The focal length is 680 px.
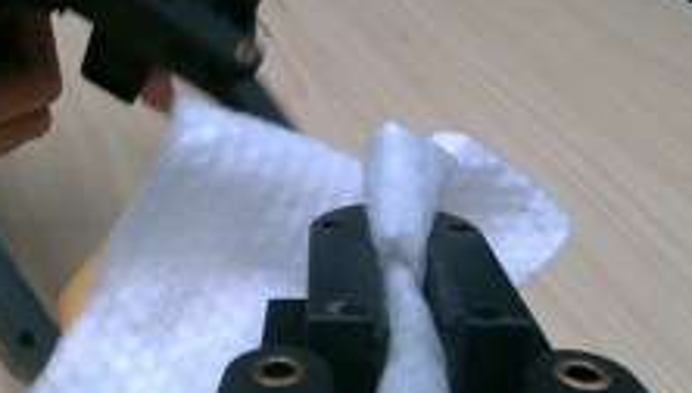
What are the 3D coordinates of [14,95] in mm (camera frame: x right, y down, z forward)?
(-96, -29, 192)

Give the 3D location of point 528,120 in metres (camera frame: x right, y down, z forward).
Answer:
(0.100, -0.042, 0.381)

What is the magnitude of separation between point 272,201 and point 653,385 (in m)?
0.20

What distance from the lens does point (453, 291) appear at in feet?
0.27

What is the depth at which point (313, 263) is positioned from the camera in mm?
86

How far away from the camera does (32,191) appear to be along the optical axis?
11.30 inches

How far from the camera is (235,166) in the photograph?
0.417 ft

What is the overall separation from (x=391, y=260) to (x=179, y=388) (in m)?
0.04

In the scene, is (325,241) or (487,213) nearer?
(325,241)

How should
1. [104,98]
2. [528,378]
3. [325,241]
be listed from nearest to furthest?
[528,378] < [325,241] < [104,98]

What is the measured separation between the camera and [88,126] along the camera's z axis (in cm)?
32.5

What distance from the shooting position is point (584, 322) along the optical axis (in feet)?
0.91

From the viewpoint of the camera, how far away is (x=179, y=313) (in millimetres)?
113

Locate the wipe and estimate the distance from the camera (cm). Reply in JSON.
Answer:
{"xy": [406, 226], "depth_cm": 9.8}

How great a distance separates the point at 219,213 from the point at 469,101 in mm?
285

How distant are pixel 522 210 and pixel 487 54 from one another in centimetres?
29.0

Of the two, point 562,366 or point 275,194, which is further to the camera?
point 275,194

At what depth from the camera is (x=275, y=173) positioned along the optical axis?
0.436 feet
